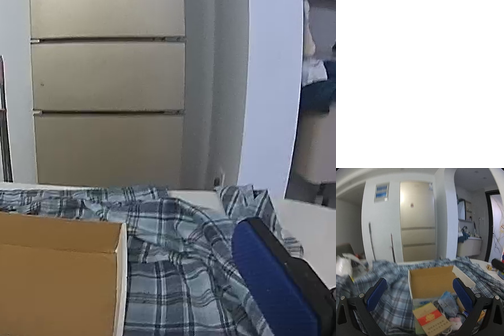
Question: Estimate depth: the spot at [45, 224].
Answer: 37.6 centimeters

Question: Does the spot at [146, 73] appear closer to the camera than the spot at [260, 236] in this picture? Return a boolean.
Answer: False

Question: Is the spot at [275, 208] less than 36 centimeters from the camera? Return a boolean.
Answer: False

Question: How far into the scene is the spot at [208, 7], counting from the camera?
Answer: 159.9 centimeters

